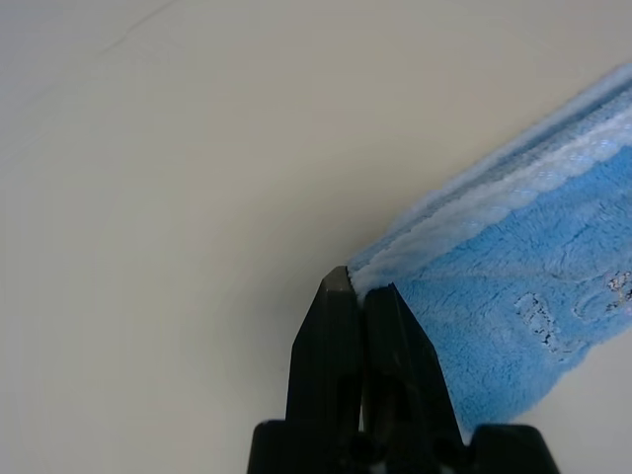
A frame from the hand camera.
Has pixel 330,400 got more than 10 cm of space between it and the camera?

no

what is distance between pixel 351,355 and pixel 294,411
Answer in a sentence.

The actual distance between pixel 351,355 and pixel 294,411 is close to 1.7 cm.

Could you estimate how far pixel 351,355 is from the camera? Answer in a sentence.

Along the camera's viewing axis, pixel 351,355 is 8.3 cm out.

Estimate depth: pixel 614,165. Answer in a sentence.

The scene depth at pixel 614,165 is 14.8 cm.

Tell me the distance from the viewpoint to pixel 346,359. Answer in a sentence.

The z-distance from the camera to pixel 346,359 is 8.2 cm.

How far does the camera sit from pixel 605,171? Answer in a sentence.

Pixel 605,171 sits 14.8 cm from the camera.

